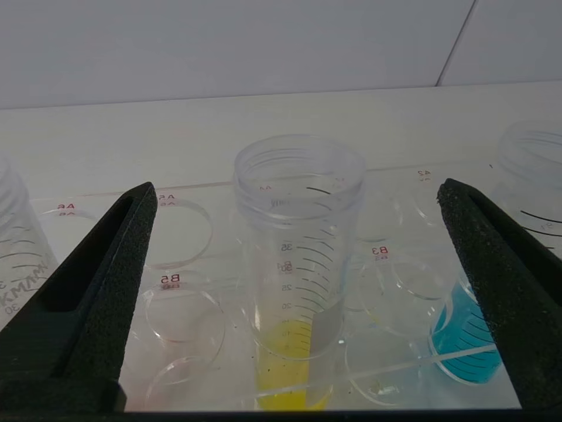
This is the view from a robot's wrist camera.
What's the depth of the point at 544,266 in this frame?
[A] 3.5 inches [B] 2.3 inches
A
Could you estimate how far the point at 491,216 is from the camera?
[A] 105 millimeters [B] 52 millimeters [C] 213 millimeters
A
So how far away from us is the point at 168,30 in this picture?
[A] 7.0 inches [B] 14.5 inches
B
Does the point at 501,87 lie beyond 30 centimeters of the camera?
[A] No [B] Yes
B
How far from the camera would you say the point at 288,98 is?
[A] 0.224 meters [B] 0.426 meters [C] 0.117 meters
B
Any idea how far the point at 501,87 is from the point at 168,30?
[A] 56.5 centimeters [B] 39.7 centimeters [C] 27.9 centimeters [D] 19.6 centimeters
B
